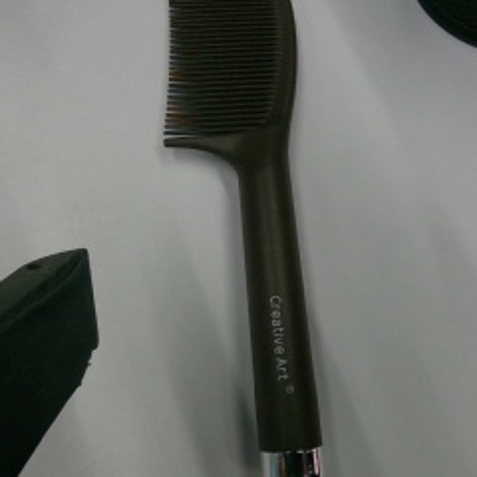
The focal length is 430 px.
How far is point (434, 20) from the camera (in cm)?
19.8
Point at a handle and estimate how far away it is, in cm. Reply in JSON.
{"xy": [285, 376], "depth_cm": 12.7}
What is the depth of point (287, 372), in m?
0.127
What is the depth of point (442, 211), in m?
0.170
